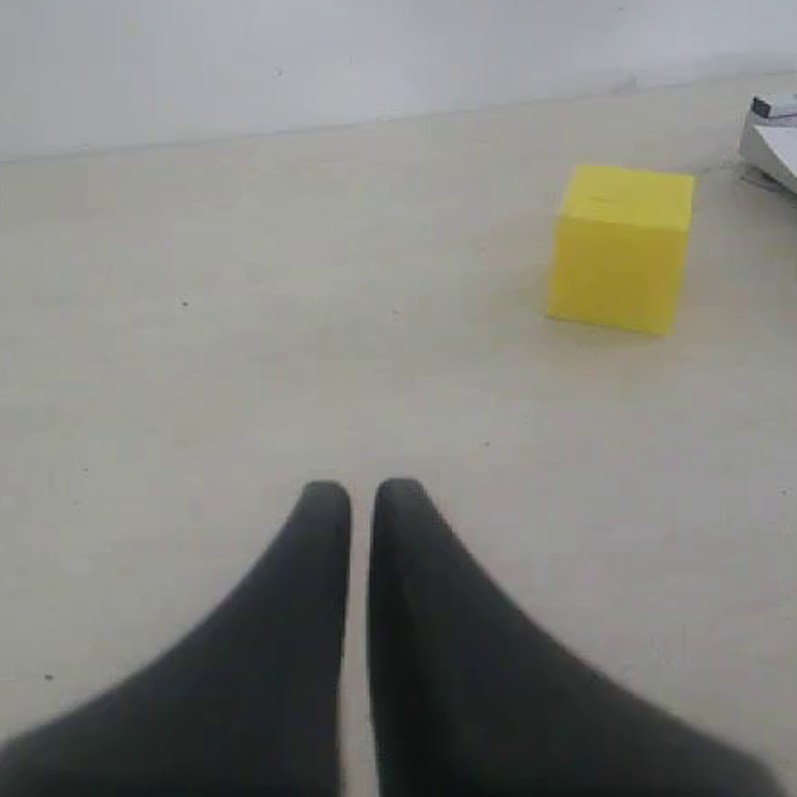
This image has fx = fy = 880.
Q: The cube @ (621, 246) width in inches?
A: around 2.4 inches
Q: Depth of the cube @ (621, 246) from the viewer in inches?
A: around 16.2 inches
